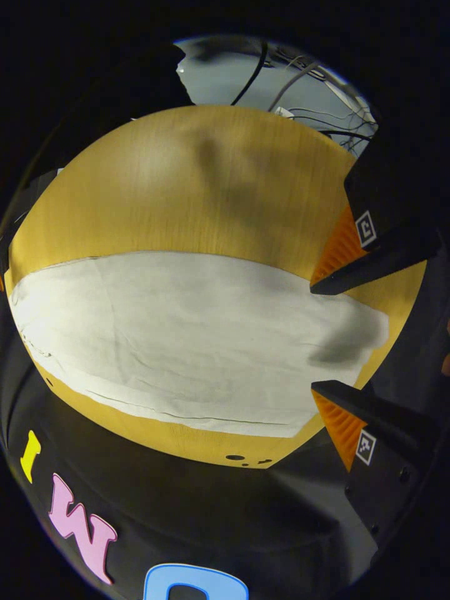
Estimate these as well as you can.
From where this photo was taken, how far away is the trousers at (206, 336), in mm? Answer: Along the camera's viewing axis, the trousers at (206, 336) is 180 millimeters out.
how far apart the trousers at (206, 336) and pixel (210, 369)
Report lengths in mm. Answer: The Euclidean distance from the trousers at (206, 336) to pixel (210, 369) measures 49 millimeters.
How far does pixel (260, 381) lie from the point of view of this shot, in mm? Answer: The camera is separated from pixel (260, 381) by 210 millimeters.
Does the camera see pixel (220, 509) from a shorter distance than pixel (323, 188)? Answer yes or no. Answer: no
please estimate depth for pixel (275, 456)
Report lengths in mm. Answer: The camera sees pixel (275, 456) at a depth of 405 millimeters.
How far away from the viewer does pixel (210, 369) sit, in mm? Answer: Seen from the camera, pixel (210, 369) lies at a depth of 206 millimeters.
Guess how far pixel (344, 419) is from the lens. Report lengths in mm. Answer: Pixel (344, 419) has a depth from the camera of 76 millimeters.
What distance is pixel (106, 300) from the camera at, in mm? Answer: The z-distance from the camera to pixel (106, 300) is 169 millimeters.
